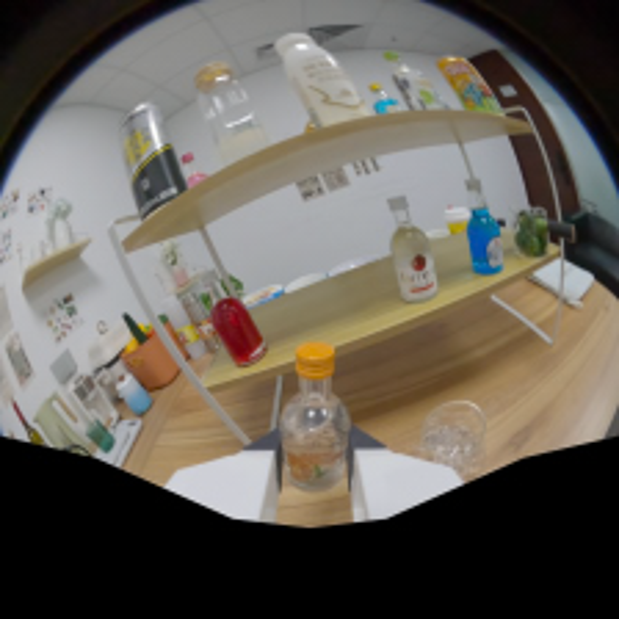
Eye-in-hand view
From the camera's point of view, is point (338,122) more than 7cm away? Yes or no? yes
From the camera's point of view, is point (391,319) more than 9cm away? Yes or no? yes
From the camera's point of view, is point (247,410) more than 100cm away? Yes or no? no
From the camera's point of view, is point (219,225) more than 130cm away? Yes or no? yes
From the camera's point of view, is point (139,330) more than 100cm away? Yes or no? no
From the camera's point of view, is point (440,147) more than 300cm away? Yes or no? no
